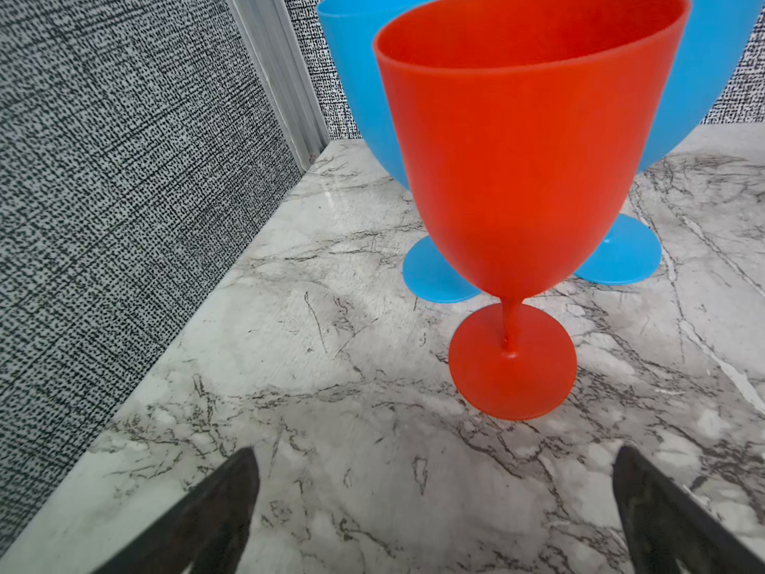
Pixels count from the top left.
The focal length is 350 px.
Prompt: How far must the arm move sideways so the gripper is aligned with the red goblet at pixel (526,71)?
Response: Right: 2.0 centimetres.

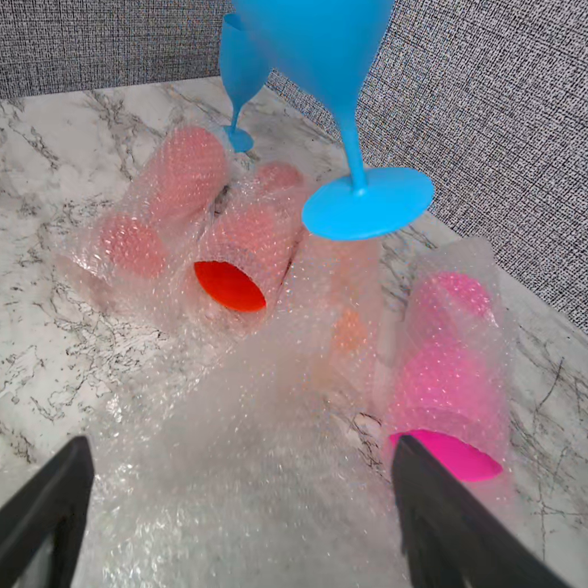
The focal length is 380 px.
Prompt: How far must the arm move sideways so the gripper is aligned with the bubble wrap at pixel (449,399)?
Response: Right: 15.9 centimetres.

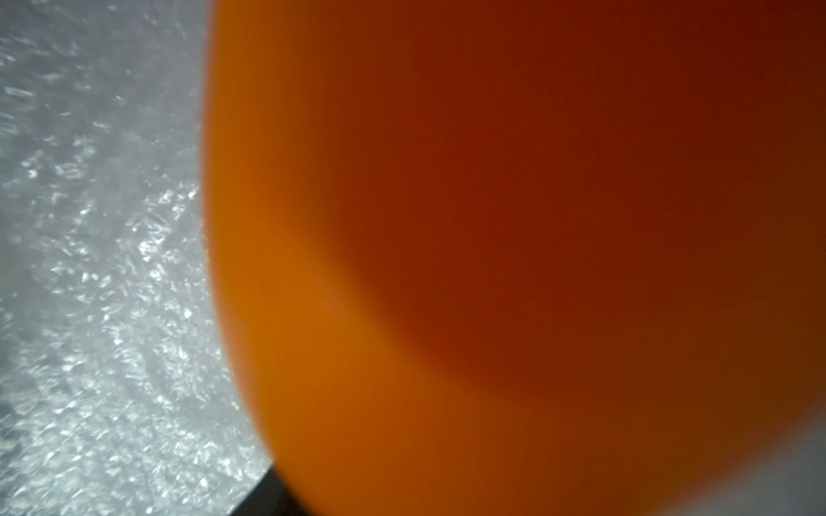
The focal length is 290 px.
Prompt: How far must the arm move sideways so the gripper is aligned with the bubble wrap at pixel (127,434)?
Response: Left: 12.1 centimetres.

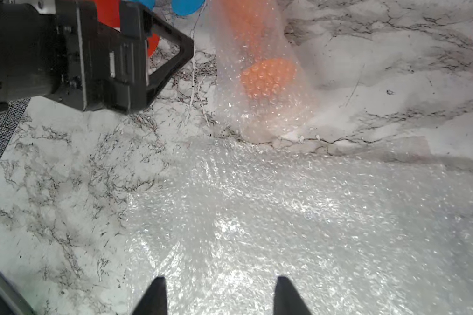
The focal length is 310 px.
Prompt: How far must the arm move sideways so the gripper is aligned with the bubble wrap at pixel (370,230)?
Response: Right: 14.8 centimetres.

